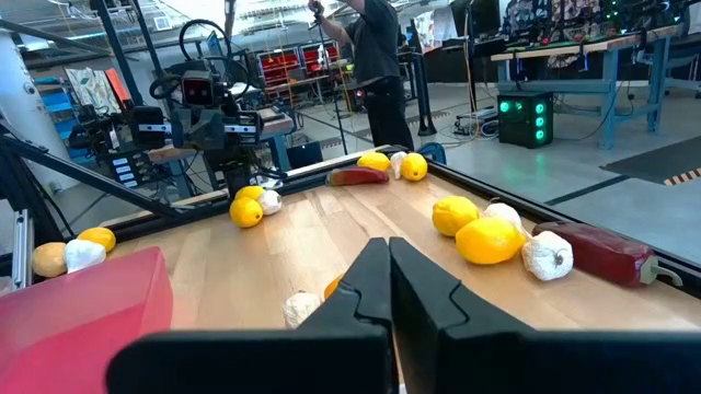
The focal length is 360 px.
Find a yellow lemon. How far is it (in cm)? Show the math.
Pixel: (244, 209)
Opposite edges: (234, 201), (257, 223)
Size in pixels = √((257 − 234)² + (223 − 201)²) = 32 px
Actual size ≈ 5.6 cm
Distance = focal length × actual size ÷ size in pixels = 360 × 5.6 ÷ 32 = 63.0 cm
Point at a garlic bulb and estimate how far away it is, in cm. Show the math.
Pixel: (546, 251)
Opposite edges: (530, 239), (565, 273)
Size in pixels = √((565 − 530)² + (273 − 239)²) = 49 px
Actual size ≈ 4.4 cm
Distance = focal length × actual size ÷ size in pixels = 360 × 4.4 ÷ 49 = 32.3 cm
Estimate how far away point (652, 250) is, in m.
0.318
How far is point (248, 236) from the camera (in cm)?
59.1
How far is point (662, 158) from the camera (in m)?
2.584
